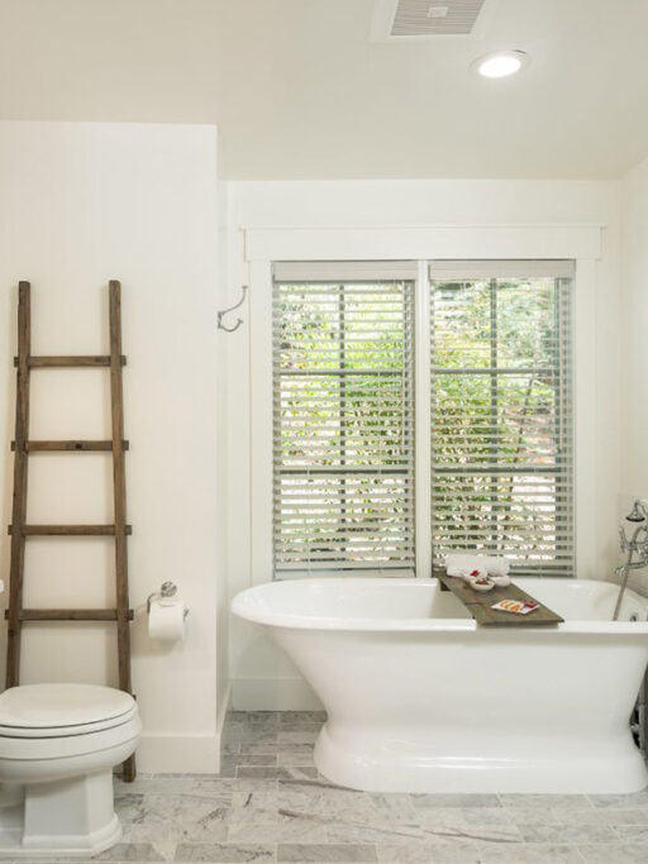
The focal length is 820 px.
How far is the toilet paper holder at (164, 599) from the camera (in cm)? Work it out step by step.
Edge pixels: (144, 609), (189, 609)
Actual span ≈ 17.3 cm
Span in pixels = 189 − 144 = 45 px
Depth = focal length × actual span ÷ span in pixels = 820 × 17.3 ÷ 45 = 315.2 cm
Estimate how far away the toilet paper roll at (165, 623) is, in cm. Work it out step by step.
Edge pixels: (168, 598), (168, 642)
Actual span ≈ 16.0 cm
Span in pixels = 642 − 598 = 44 px
Depth = focal length × actual span ÷ span in pixels = 820 × 16.0 ÷ 44 = 298.2 cm
